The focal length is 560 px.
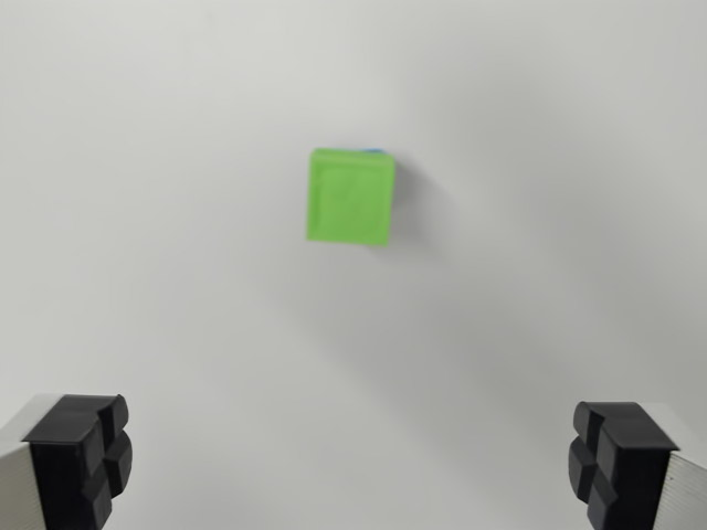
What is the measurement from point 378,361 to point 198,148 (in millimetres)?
239

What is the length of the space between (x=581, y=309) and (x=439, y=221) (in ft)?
0.49

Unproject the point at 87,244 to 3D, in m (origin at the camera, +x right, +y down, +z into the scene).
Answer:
(-0.230, -0.019, 0.473)

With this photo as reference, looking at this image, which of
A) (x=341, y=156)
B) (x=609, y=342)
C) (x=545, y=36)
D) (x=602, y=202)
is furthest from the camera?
(x=609, y=342)

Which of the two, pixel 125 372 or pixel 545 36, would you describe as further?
pixel 125 372

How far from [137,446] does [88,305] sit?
0.469 ft

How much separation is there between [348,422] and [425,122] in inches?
10.95

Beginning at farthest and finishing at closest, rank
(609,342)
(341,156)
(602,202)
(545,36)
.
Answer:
(609,342) → (602,202) → (545,36) → (341,156)

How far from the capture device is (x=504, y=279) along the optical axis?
0.48 meters

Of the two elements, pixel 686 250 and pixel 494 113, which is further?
pixel 686 250

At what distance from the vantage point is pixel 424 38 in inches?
16.90

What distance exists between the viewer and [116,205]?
46.4 centimetres

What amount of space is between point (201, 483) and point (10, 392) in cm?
19.2

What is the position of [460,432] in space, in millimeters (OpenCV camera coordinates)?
(92, 155, 523)

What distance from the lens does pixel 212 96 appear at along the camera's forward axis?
44.1 centimetres

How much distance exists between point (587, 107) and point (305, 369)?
0.32 metres

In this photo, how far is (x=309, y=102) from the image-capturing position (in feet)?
1.45

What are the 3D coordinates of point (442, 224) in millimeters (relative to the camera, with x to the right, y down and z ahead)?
(68, -35, 469)

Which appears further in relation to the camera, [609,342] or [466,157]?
[609,342]

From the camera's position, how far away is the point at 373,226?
1.190 feet

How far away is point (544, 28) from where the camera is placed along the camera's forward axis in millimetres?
427

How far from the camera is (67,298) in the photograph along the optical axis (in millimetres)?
487

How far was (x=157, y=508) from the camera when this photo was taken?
548 mm
